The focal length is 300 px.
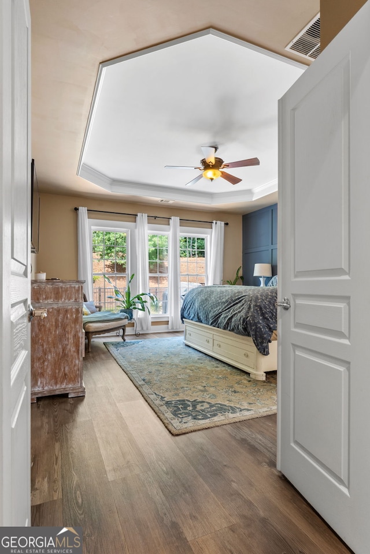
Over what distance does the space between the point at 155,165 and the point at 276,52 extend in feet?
8.66

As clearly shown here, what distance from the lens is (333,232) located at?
4.12 feet

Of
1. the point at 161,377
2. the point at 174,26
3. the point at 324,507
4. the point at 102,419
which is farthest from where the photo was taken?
the point at 161,377

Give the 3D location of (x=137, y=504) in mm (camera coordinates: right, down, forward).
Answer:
(-222, 1060, 1413)

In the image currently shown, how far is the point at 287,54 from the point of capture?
223 cm

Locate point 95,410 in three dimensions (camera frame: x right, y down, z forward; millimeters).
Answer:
(-723, 1072, 2439)

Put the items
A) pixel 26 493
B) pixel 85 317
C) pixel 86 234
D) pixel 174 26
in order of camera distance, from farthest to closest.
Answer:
pixel 86 234 → pixel 85 317 → pixel 174 26 → pixel 26 493

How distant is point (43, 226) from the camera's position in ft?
17.5

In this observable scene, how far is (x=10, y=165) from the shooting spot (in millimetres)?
659

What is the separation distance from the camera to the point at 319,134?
1350 millimetres

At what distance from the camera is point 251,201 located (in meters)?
5.86

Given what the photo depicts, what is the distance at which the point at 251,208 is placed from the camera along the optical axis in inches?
253

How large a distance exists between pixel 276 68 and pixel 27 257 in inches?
99.9

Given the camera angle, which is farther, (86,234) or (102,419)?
(86,234)

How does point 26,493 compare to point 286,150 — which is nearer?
point 26,493

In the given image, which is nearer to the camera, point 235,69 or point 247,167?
point 235,69

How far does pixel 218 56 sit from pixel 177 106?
0.79 meters

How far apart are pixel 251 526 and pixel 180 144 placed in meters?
3.83

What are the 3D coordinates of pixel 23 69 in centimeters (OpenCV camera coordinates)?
(-50, -65, 95)

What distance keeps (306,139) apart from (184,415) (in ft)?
6.52

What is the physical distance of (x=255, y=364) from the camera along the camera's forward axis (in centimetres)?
313

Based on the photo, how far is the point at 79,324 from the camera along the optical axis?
2746 millimetres

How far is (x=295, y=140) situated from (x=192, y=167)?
2.44 m
